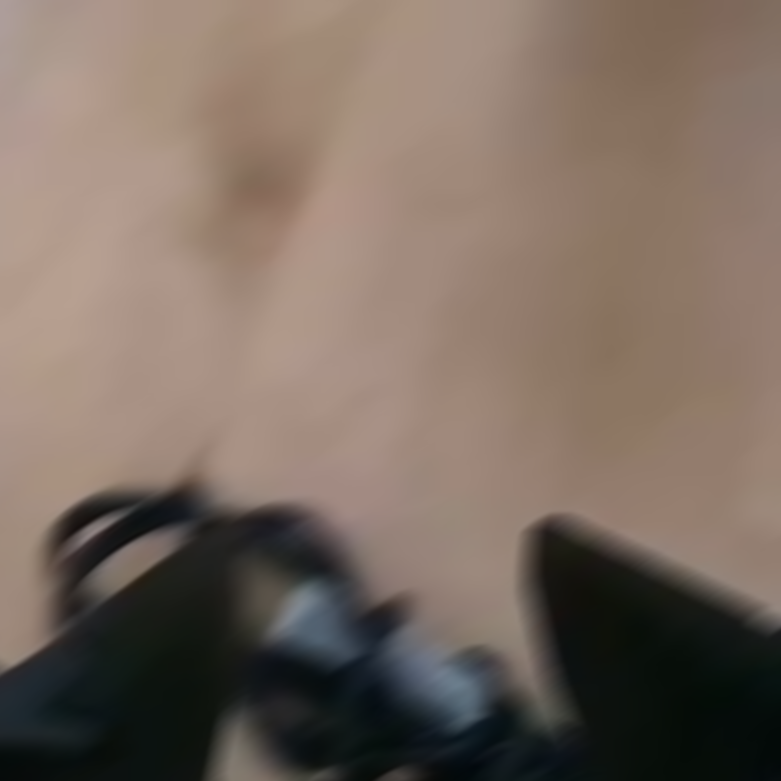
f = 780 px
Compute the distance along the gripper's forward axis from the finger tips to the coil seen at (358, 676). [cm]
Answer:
5.0
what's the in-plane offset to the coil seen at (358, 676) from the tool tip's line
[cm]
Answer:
0.2 to the left; 5.8 down
